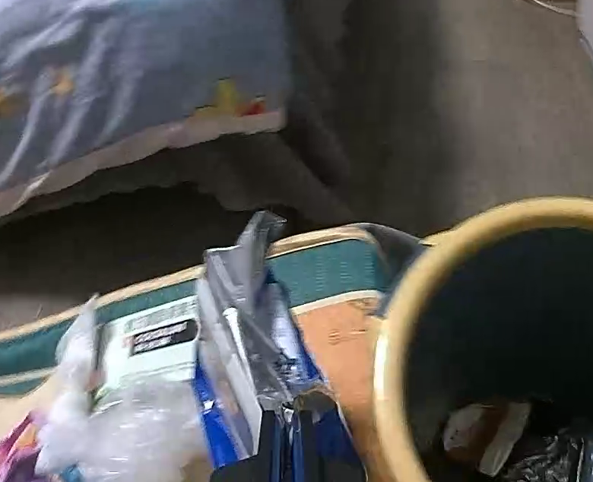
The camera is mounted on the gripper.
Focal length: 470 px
Question: How far would I have to move to get from pixel <505, 281> to pixel <76, 477> in a straight line in centimetres?
Answer: 35.3

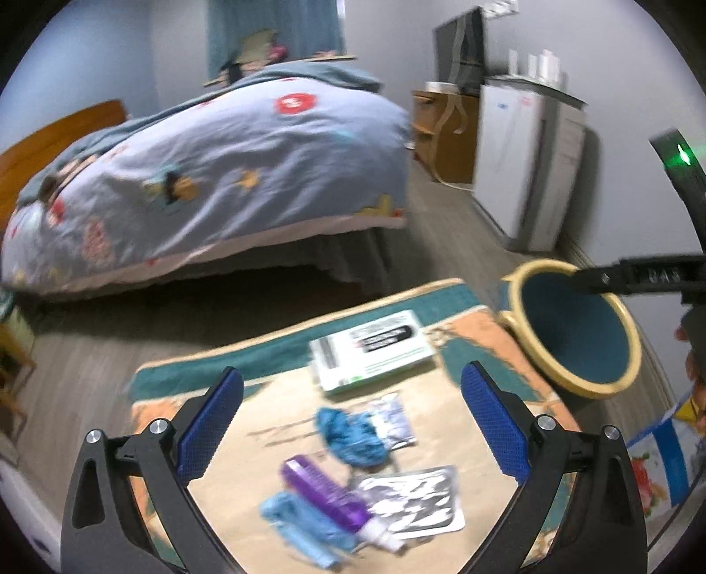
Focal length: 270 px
Question: How far would I have to move to get from pixel <241, 123> to pixel <227, 73> in a straight line in centimetres?
Answer: 266.3

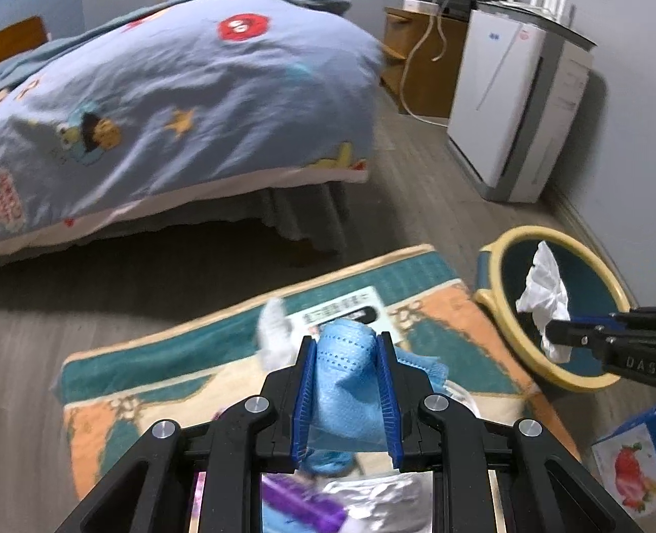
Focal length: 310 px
Question: How far would I have to move to get from pixel <391, 174> to pixel <509, 90> in a straight line in centimetres?
Answer: 45.3

